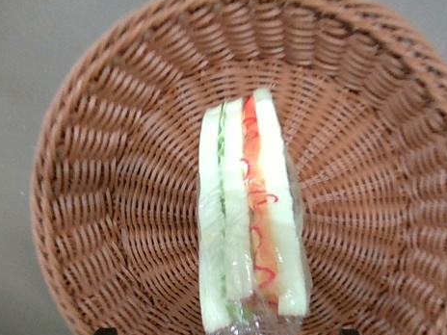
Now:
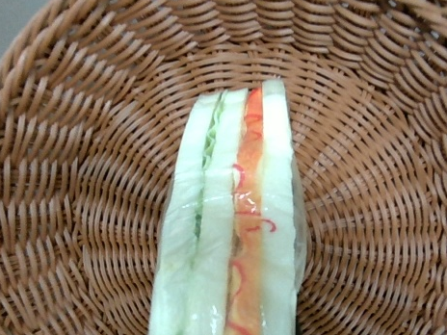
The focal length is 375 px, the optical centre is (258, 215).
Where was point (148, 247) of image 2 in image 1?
[176, 226]
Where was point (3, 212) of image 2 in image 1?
[63, 202]
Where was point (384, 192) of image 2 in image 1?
[361, 171]
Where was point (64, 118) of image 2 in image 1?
[106, 127]
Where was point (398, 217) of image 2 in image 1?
[373, 190]
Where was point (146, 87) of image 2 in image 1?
[169, 98]
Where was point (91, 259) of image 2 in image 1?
[129, 239]
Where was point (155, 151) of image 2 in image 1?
[178, 149]
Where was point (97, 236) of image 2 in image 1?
[134, 220]
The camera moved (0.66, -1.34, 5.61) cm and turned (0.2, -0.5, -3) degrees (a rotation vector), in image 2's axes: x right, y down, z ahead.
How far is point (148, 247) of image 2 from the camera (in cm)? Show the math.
In image 1: (176, 226)
Lens distortion: small
Without the rotation = (176, 226) rotated by (-0.2, 0.5, 3) degrees = (179, 223)
Parallax in x = 179 - 148 = 31 px
Pixels from centre = 179 - 258 = -79 px
Depth = (focal length * move right - pixels from centre * move ahead) / parallax = (375 * 0.66 - (-79) * 5.61) / 31 = (247.5 - (-443.19)) / 31 = 690.69 / 31 = 22.3 cm
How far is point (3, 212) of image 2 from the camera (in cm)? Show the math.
In image 1: (63, 202)
Lens distortion: small
Without the rotation = (63, 202) rotated by (-0.2, 0.5, 3) degrees = (68, 193)
Parallax in x = 68 - 3 = 65 px
Pixels from centre = 68 - 258 = -190 px
Depth = (focal length * move right - pixels from centre * move ahead) / parallax = (375 * 0.66 - (-190) * 5.61) / 65 = (247.5 - (-1065.9)) / 65 = 1313.4 / 65 = 20.2 cm
